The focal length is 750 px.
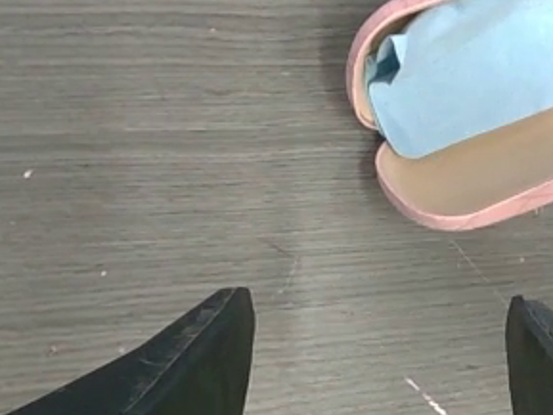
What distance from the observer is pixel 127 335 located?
0.30 meters

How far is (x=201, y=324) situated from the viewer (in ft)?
0.41

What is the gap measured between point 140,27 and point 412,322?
0.528 feet

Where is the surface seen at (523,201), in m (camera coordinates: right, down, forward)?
(0.091, -0.002, 0.268)

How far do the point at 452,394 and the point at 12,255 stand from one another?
0.18m

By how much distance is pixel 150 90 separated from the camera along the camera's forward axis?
11.77 inches

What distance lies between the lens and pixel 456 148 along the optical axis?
0.31 meters

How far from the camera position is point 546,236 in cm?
32.4

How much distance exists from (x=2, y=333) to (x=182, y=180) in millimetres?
86

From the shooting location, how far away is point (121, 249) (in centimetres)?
29.6

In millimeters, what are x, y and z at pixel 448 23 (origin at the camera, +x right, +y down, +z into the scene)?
(64, -69, 276)

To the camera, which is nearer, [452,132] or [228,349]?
[228,349]

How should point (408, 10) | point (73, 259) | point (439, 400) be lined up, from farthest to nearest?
1. point (439, 400)
2. point (73, 259)
3. point (408, 10)

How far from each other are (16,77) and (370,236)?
0.15 m

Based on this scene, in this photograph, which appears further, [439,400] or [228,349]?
[439,400]

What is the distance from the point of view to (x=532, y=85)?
1.017 ft

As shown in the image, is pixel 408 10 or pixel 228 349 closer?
pixel 228 349

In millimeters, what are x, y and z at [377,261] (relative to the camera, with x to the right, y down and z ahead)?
(43, 22, 312)

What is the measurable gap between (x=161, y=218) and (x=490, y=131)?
13.9 centimetres

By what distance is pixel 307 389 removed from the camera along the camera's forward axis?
306 millimetres

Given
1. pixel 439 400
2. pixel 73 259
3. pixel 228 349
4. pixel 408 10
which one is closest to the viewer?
pixel 228 349

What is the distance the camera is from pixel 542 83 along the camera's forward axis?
311 mm
